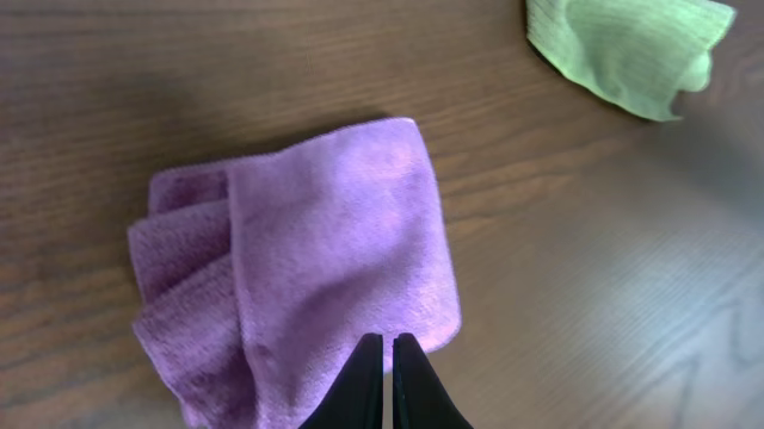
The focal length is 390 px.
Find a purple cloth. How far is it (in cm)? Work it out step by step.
Pixel: (290, 246)
Endpoints: (135, 322), (447, 247)
Span in the image = √((447 − 135)² + (322 − 247)²) = 321 px
True span ≈ 14.5 cm
Distance from the camera = focal length × true span / span in the image = 390 × 14.5 / 321 = 17.6 cm
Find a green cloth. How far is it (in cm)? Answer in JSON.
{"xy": [627, 47], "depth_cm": 36.3}
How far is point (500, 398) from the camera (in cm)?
24.4
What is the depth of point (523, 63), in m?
0.340
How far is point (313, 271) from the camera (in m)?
0.181
